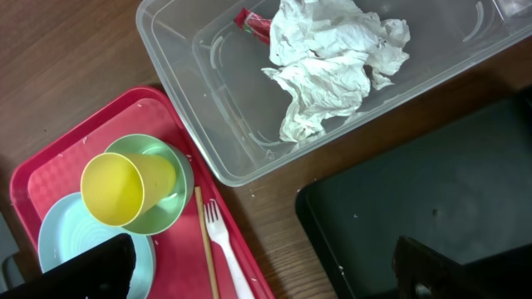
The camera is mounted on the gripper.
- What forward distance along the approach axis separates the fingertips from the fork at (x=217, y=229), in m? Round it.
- approximately 0.19 m
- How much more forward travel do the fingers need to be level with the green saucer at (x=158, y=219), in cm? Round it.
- approximately 19 cm
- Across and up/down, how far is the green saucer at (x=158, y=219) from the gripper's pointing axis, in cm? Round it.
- 13 cm to the left, 14 cm down
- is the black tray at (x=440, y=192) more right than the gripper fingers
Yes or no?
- yes
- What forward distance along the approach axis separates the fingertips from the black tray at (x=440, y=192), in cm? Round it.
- approximately 18 cm
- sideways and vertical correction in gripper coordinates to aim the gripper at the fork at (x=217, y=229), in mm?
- 59 mm to the left, 162 mm down
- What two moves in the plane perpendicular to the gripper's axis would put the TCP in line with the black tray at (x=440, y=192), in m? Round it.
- 0.19 m to the right, 0.09 m down
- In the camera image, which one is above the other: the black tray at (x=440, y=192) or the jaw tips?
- the black tray at (x=440, y=192)
